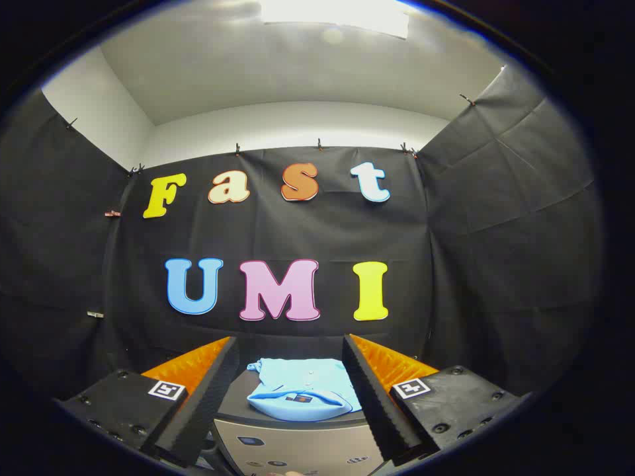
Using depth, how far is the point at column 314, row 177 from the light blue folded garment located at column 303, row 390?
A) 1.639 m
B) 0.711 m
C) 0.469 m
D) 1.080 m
D
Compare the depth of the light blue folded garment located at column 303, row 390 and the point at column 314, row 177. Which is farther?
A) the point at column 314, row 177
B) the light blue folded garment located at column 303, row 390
A
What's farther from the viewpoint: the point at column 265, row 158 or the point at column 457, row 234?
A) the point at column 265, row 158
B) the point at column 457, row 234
A
